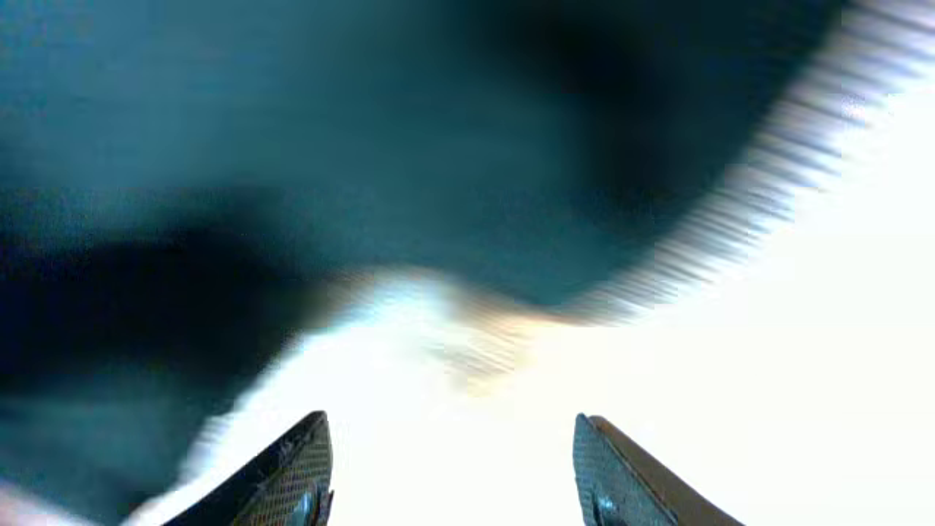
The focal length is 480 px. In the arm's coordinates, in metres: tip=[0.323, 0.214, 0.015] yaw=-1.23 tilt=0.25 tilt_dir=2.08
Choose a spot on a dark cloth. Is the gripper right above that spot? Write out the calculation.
Dark cloth: pixel (292, 146)
Where the gripper would land: (489, 353)
Offset right in the picture ≈ -0.047 m
Offset up in the picture ≈ 0.048 m
Picture right, in the arm's axes = (cos(yaw), sin(yaw)) = (cos(-1.23), sin(-1.23)) = (0.334, -0.942)
Picture up, in the arm's axes = (-sin(yaw), cos(yaw)) = (0.942, 0.334)
Move = offset right · picture right + offset up · picture up = -0.047 · (0.334, -0.942) + 0.048 · (0.942, 0.334) = (0.030, 0.060) m
Goal = tip + move = (0.323, 0.214) + (0.030, 0.060) = (0.353, 0.274) m
Length of the move = √(0.030² + 0.060²) = 0.067 m
Lined up (within 0.02 m)? 0.067 ≥ 0.02, so no
